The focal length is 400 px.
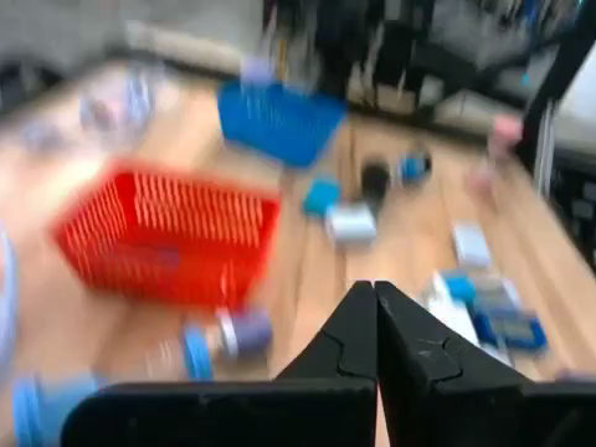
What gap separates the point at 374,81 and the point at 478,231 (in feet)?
2.026

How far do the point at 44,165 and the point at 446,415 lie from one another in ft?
1.617

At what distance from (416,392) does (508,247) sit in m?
0.481

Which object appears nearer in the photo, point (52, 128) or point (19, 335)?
point (19, 335)

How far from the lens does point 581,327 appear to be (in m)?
0.388

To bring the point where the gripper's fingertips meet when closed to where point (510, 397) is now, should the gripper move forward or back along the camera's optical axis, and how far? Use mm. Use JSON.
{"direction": "back", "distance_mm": 71}

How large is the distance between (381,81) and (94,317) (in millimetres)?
874

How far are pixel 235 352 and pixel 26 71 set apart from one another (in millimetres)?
501

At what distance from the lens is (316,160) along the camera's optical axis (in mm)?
557

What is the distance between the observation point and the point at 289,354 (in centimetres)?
31.2

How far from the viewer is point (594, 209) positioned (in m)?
0.737

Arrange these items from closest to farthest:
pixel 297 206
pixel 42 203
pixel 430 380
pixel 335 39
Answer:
pixel 430 380, pixel 42 203, pixel 297 206, pixel 335 39

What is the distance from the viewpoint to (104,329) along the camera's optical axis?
306 mm

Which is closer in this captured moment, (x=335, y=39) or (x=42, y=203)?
(x=42, y=203)

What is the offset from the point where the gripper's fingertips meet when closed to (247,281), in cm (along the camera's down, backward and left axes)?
(2.5, -21.0, 6.0)

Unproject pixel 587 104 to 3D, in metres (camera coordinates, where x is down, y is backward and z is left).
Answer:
(-1.142, -3.565, -2.776)

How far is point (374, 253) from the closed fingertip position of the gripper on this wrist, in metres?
0.324

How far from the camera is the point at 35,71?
56.4 centimetres

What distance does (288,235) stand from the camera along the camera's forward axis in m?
0.425

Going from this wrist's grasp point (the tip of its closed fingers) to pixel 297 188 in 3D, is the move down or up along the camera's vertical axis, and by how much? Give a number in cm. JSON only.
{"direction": "up", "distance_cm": 6.4}

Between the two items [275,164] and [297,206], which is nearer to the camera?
[297,206]

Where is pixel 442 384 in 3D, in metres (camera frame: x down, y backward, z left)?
(0.023, -0.056, -0.021)

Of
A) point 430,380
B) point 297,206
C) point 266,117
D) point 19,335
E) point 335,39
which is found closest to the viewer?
point 430,380

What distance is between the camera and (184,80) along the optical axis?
26.93 inches

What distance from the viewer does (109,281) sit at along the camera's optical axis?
32.0 cm

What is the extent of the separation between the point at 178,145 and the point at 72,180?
5.18 inches

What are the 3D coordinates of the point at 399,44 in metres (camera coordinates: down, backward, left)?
(-0.419, -0.920, -0.237)
